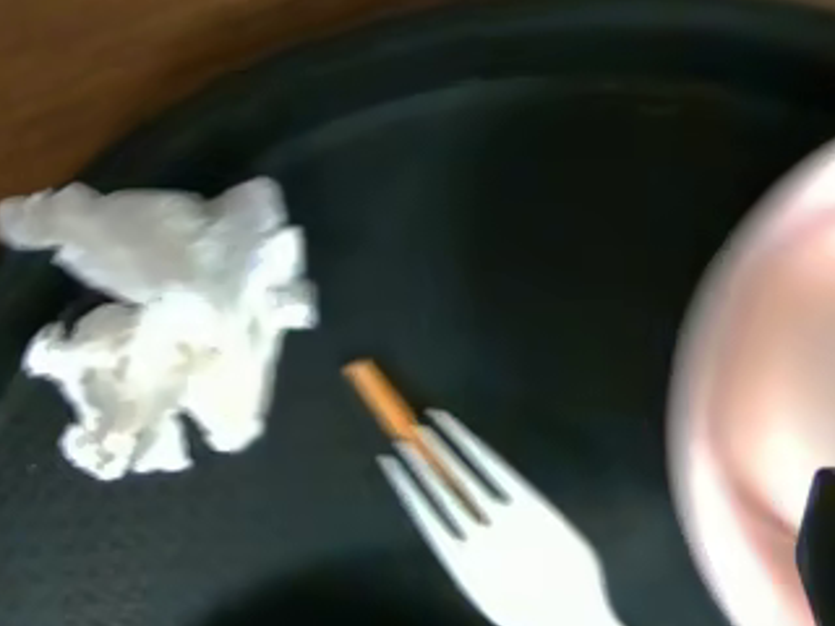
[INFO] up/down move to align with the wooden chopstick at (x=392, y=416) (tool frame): 2.1 inches down
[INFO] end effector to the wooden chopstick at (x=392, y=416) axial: 3.4 inches
